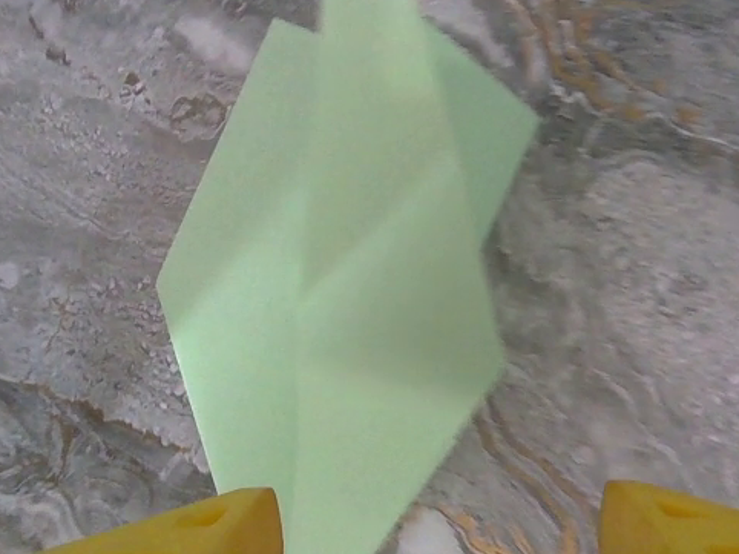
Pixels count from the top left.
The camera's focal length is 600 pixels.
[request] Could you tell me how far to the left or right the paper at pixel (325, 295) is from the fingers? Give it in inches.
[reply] 1.4 left
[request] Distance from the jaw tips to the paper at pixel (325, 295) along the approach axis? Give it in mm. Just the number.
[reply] 102
